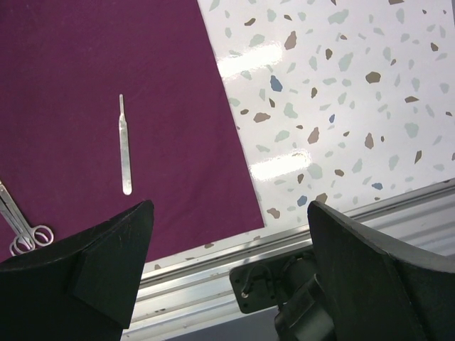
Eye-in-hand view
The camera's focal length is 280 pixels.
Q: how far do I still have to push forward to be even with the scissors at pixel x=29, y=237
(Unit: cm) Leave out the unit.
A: 8.8
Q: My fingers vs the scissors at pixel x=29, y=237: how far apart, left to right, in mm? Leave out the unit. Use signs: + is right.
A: -269
